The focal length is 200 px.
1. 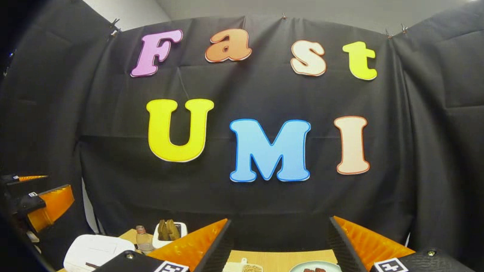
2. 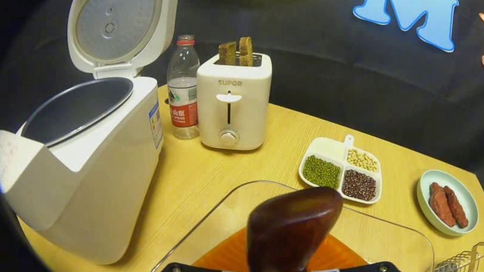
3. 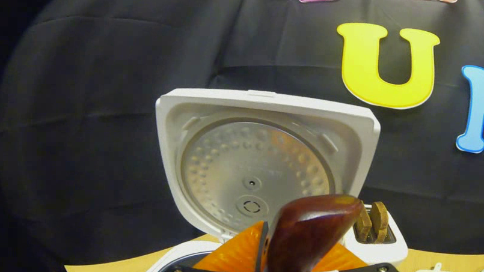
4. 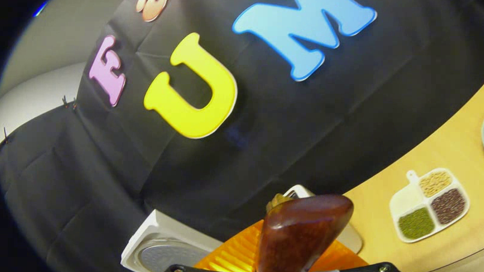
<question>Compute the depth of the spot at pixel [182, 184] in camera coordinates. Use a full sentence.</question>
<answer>The spot at pixel [182, 184] sits 29.4 inches from the camera.</answer>
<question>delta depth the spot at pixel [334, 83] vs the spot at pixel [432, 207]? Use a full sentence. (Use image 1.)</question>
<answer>The depth of the spot at pixel [334, 83] exceeds that of the spot at pixel [432, 207] by 15.2 inches.</answer>
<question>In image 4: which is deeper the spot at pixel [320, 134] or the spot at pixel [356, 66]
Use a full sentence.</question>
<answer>Ranking the spot at pixel [320, 134] and the spot at pixel [356, 66] by depth, the farther comes out as the spot at pixel [320, 134].</answer>
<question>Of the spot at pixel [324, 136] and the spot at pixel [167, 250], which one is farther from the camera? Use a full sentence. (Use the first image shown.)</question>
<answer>Of the spot at pixel [167, 250] and the spot at pixel [324, 136], the camera is farther from the spot at pixel [324, 136].</answer>
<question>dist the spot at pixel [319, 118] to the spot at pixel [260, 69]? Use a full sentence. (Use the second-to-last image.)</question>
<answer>A straight line from the spot at pixel [319, 118] to the spot at pixel [260, 69] would be 23.4 inches long.</answer>
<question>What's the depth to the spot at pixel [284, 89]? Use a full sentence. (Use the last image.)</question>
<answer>Along the camera's viewing axis, the spot at pixel [284, 89] is 20.3 inches out.</answer>
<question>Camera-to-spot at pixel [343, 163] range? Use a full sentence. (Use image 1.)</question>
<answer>The spot at pixel [343, 163] lies at roughly 30.6 inches from the camera.</answer>
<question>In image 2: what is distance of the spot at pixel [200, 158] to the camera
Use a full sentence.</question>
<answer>The distance between the lens and the spot at pixel [200, 158] is 13.3 inches.</answer>
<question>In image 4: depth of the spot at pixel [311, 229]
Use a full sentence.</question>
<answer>The depth at the spot at pixel [311, 229] is 2.1 inches.</answer>
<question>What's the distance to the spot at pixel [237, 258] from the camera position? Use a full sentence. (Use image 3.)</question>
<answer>The photo places the spot at pixel [237, 258] at a depth of 3.4 inches.</answer>
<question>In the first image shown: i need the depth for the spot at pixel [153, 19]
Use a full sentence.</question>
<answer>The z-distance from the camera to the spot at pixel [153, 19] is 69.2 inches.</answer>
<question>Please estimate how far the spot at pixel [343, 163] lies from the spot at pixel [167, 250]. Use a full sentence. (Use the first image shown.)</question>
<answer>The real-world distance between the spot at pixel [343, 163] and the spot at pixel [167, 250] is approximately 33.7 inches.</answer>
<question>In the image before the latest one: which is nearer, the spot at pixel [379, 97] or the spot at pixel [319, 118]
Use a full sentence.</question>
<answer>Between the spot at pixel [319, 118] and the spot at pixel [379, 97], the nearer to the camera turns out to be the spot at pixel [319, 118].</answer>
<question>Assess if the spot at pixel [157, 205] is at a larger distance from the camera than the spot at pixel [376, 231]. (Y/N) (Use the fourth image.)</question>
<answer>Y</answer>
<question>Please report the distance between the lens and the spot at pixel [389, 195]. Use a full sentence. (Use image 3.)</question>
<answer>The spot at pixel [389, 195] lies at roughly 16.5 inches from the camera.</answer>
